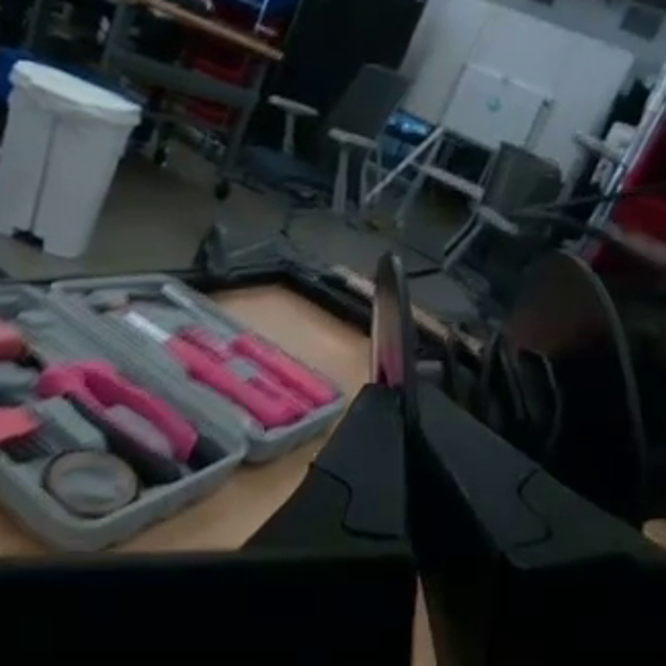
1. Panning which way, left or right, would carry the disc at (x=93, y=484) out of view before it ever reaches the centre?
Right.
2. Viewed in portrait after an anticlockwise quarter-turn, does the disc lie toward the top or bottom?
Bottom.
